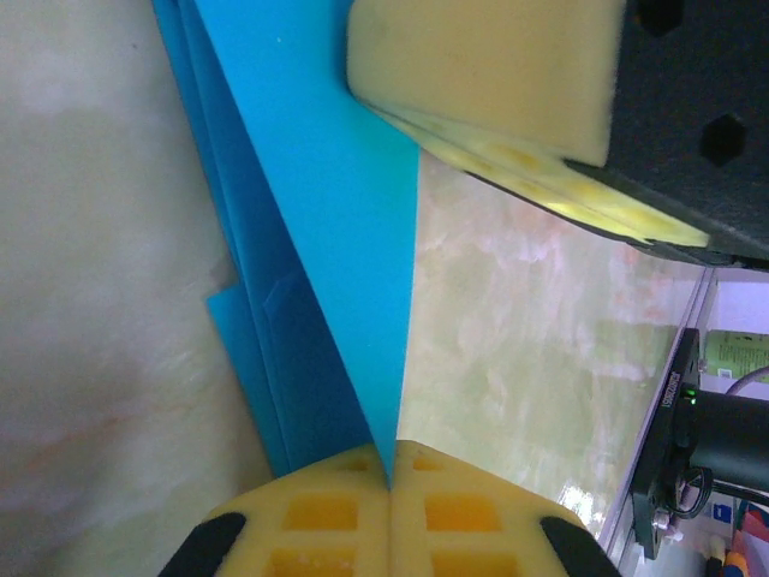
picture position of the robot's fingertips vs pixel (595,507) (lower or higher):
higher
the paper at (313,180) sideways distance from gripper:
12 mm to the left
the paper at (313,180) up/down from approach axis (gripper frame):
52 mm up
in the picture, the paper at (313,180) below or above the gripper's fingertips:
above
